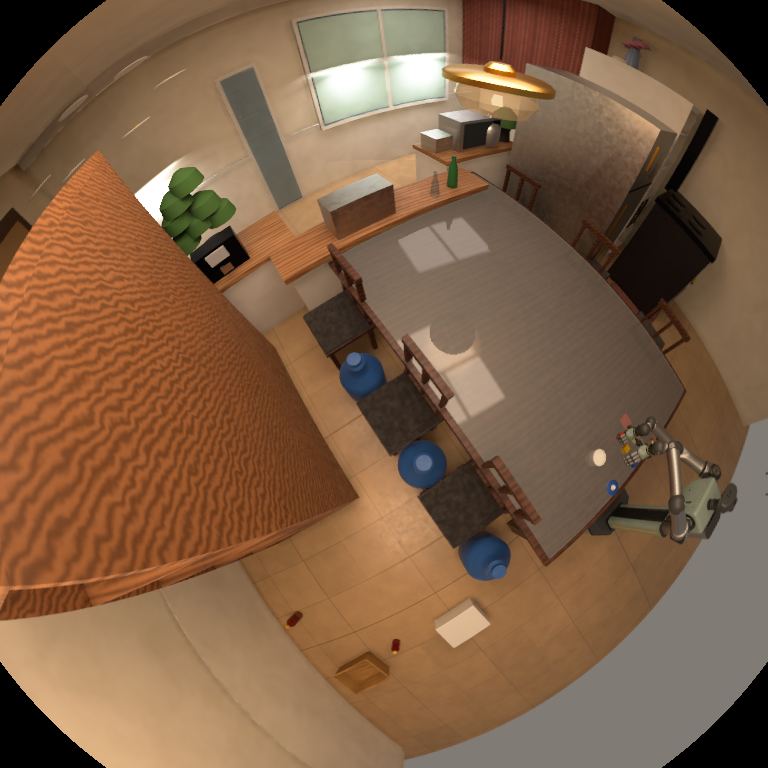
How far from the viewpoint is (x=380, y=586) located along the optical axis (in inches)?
78.87

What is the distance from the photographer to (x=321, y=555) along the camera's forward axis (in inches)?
83.91

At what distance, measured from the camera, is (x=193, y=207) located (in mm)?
1467

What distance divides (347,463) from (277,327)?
1.608 m

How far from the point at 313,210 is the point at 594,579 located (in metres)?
5.550

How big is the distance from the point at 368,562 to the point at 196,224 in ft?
9.886

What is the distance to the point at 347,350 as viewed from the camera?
269.6cm

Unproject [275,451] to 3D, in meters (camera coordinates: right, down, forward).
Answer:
(-0.510, 0.317, 1.251)

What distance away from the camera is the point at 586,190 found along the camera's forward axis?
1.719 meters

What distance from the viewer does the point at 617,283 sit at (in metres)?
2.624

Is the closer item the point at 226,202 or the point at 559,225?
the point at 226,202

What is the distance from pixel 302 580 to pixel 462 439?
1.916 metres

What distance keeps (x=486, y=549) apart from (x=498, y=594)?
2.440ft

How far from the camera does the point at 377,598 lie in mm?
1968

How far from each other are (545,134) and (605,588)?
14.398 feet

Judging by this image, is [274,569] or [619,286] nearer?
[274,569]

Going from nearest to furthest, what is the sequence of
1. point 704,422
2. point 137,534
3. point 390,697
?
point 137,534 → point 390,697 → point 704,422

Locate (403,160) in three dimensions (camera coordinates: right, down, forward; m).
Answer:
(0.324, -3.708, 3.722)

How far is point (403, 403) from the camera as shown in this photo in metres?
2.011

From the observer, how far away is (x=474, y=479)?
5.895 feet

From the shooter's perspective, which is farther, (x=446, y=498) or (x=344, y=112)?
(x=344, y=112)

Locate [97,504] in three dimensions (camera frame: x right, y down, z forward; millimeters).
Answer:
(-481, 202, 273)

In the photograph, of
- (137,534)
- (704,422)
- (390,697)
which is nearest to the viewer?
(137,534)
